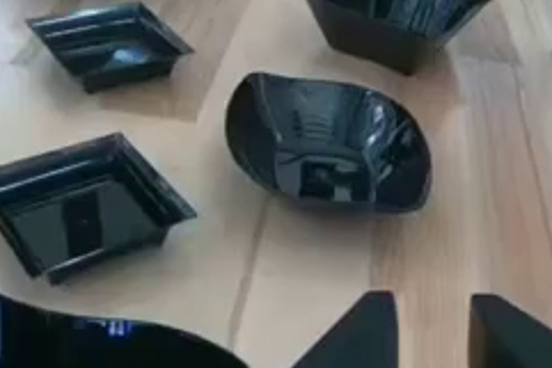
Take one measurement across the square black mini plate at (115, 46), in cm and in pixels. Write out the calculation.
True size: about 6.0 cm
Edge pixels: (57, 57), (179, 36)
Size in pixels = sqrt((179 - 57)^2 + (57 - 36)^2) = 124 px
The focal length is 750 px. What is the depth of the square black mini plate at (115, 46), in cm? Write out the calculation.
Distance from the camera = focal length * true size / size in pixels = 750 * 6.0 / 124 = 36.3 cm
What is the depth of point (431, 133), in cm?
37.2
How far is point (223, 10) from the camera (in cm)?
44.3
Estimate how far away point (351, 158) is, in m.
0.319
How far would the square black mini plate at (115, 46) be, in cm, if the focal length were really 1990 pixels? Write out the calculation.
Distance from the camera = focal length * true size / size in pixels = 1990 * 6.0 / 124 = 96.3 cm
